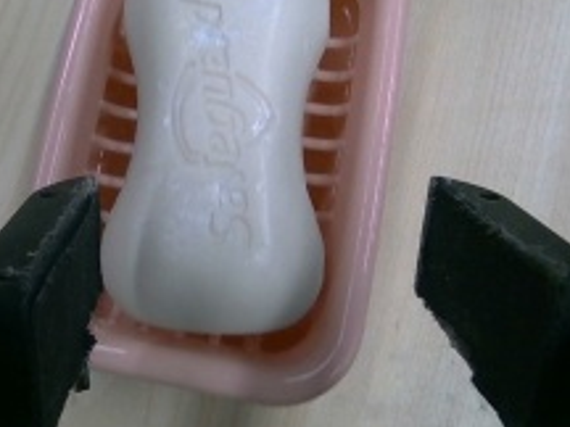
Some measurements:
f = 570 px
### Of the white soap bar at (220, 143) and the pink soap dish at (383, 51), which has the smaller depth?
Looks like the white soap bar.

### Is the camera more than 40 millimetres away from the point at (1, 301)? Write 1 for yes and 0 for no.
1

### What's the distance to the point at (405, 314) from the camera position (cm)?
Around 16.9 centimetres.

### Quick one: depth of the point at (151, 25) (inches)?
The camera is 5.0 inches from the point at (151, 25).

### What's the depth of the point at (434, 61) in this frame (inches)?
Close to 7.1 inches.

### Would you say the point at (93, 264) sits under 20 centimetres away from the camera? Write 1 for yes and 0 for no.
1

